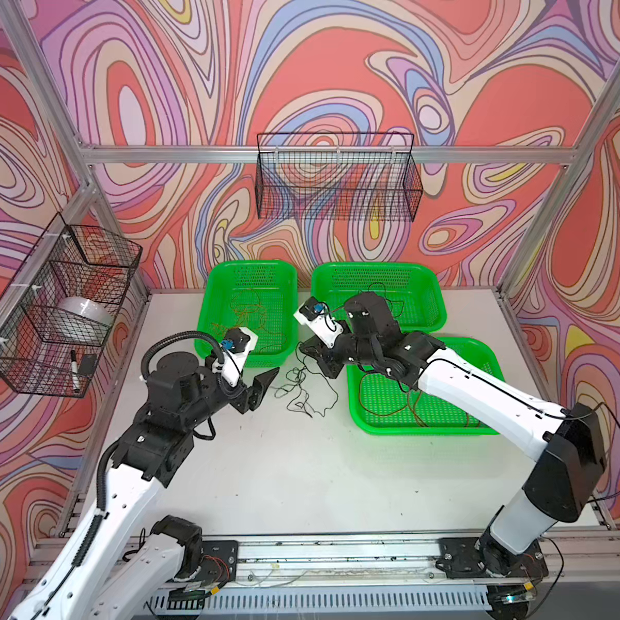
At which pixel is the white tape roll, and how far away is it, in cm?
(77, 315), 70.7 cm
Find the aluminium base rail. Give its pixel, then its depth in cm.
(372, 574), 73.5 cm
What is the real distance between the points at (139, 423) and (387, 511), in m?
0.561
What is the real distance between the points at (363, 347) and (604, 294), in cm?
62.8
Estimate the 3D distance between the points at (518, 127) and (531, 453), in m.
0.815
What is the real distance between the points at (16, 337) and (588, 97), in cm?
128.7
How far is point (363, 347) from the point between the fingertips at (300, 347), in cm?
17.3
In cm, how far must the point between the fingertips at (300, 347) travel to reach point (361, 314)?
21.2
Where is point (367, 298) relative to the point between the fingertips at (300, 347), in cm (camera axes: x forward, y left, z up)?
-16.7, -11.0, 8.9
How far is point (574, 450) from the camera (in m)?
0.434
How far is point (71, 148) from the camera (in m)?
0.881
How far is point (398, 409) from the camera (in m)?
0.962
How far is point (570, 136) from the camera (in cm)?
92.2
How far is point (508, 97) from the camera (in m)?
0.862
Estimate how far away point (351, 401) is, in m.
0.876
